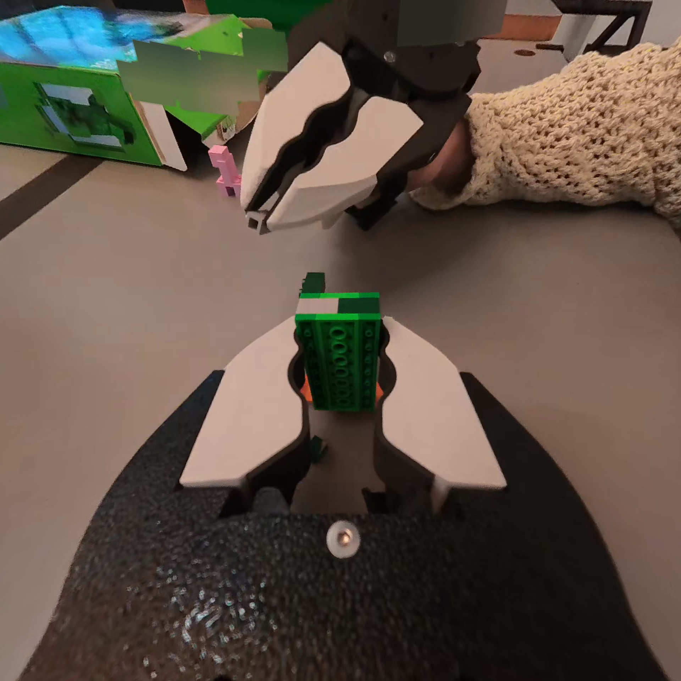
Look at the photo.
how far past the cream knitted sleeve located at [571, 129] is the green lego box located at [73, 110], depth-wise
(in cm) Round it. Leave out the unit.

5

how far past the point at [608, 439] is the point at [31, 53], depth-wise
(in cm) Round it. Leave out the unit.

11

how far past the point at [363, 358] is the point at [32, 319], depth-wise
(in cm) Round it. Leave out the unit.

8

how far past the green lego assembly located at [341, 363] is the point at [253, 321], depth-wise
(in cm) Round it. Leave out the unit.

8

